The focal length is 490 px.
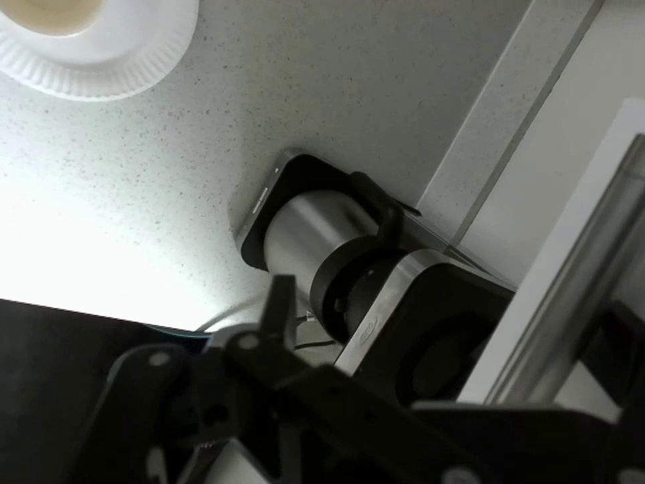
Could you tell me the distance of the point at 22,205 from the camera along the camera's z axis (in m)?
0.558

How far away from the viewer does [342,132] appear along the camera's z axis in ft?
2.262

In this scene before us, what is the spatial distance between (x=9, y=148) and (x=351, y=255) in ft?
1.236

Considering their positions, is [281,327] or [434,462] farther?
[281,327]

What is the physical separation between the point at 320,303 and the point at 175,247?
0.239 meters

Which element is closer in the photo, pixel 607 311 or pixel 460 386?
pixel 607 311

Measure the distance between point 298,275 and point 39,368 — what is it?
772 millimetres

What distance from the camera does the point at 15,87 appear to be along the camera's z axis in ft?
1.661

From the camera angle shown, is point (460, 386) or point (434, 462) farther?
point (460, 386)

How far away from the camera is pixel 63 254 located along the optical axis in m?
0.601

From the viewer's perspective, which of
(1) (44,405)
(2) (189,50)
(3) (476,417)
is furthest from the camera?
(1) (44,405)

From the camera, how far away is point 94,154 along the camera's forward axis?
0.565m

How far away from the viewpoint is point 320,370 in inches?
3.85

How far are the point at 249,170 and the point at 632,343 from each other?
57.3 cm

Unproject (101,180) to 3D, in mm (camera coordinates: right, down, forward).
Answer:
(-257, -72, 582)

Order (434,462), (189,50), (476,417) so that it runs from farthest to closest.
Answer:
(189,50)
(476,417)
(434,462)

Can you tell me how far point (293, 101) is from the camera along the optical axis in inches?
25.14

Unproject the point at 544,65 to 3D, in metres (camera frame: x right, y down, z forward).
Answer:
(0.313, -0.249, 0.688)

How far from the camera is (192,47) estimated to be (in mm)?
559

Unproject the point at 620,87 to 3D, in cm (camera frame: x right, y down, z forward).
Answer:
(37.2, -19.4, 60.7)

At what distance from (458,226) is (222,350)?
2.171 feet

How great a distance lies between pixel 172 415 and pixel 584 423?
0.254ft

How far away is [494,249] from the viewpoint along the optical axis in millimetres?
689
